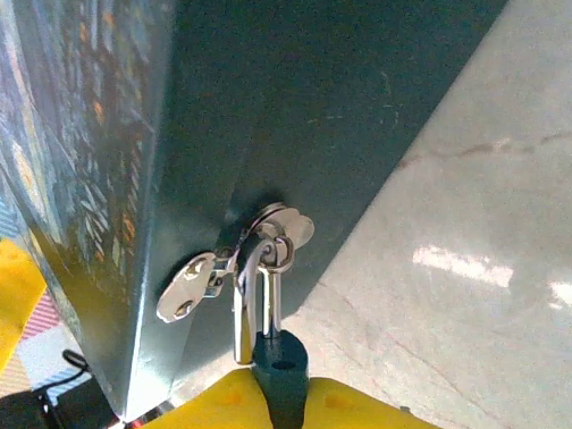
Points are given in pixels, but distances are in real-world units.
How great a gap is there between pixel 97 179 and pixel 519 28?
8.6cm

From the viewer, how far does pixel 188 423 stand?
0.070m

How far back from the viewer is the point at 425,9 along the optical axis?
0.070 m

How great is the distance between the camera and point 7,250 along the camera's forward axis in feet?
0.762

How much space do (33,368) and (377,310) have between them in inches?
31.46

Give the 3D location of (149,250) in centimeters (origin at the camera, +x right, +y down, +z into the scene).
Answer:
(-2.2, 0.6, 7.2)

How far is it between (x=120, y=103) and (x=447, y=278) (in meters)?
0.095

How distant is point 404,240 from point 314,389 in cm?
5.9

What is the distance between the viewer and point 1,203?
68.4cm

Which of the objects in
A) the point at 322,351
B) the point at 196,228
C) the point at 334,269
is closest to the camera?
the point at 196,228

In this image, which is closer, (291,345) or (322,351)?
(291,345)

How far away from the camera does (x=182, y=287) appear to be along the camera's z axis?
8.3 centimetres

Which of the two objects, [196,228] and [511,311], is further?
[511,311]

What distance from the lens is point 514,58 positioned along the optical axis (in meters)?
0.091

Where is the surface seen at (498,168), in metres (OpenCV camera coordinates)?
(0.048, -0.010, 0.100)

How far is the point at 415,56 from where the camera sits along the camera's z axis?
7.9 cm

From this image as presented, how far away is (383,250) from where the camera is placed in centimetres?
13.5
